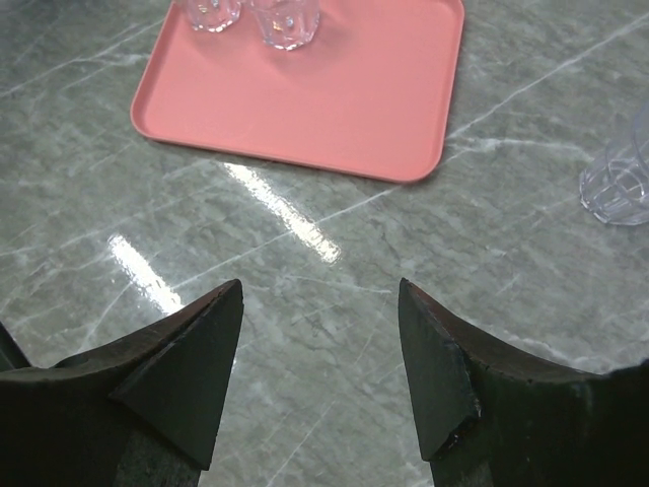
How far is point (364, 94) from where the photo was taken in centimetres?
39.1

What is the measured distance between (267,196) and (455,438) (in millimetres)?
318

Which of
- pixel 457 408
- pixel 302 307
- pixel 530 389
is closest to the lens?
pixel 530 389

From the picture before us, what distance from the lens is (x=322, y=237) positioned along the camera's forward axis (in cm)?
36.0

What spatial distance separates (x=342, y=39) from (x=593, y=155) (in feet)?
0.880

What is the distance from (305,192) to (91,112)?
0.247 meters

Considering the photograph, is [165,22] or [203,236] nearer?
[203,236]

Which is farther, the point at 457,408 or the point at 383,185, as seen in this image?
the point at 383,185

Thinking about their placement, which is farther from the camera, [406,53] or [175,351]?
[406,53]

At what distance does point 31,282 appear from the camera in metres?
0.369

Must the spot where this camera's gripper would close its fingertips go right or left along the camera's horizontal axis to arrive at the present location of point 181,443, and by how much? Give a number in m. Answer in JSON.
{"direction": "left", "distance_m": 0.030}

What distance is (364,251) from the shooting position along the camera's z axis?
1.162 feet

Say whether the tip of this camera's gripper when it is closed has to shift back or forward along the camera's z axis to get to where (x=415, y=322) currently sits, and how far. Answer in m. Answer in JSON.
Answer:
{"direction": "back", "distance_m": 0.035}

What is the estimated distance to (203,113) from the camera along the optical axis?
399 mm

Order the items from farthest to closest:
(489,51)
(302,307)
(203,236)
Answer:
(489,51) → (203,236) → (302,307)

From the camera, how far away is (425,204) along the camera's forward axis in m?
0.361

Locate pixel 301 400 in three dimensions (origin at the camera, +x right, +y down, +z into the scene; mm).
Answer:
(-25, 130, 326)

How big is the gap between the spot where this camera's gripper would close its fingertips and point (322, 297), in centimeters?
19.9

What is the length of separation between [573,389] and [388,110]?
37.2 centimetres

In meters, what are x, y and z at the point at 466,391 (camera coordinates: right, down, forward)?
(0.024, 0.027, 0.071)

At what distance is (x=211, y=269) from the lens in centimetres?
36.0

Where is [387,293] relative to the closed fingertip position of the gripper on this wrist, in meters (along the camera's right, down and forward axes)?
(0.053, 0.027, 0.194)

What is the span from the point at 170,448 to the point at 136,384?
0.025 metres

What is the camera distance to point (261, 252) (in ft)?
1.183

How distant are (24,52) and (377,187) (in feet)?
1.385

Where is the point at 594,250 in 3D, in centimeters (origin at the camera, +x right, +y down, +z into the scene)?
(22.6, 0.8, 34.0)

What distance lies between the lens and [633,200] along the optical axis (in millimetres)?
317
